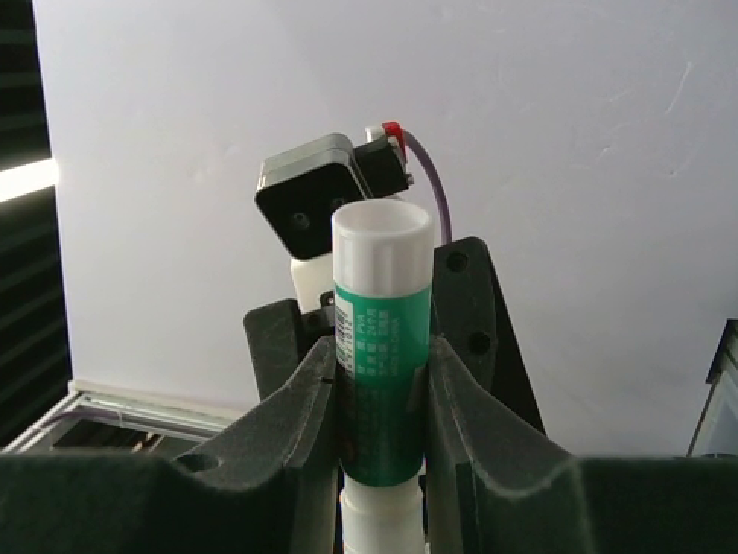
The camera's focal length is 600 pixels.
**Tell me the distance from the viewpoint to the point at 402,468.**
The depth is 130 millimetres.

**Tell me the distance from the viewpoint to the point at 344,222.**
The depth is 112 millimetres.

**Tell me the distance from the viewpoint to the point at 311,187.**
The depth is 239 millimetres.

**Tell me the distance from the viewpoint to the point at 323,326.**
The depth is 244 millimetres.

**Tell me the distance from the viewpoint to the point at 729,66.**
The depth is 619 millimetres.

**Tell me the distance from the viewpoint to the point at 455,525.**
The depth is 79 millimetres.

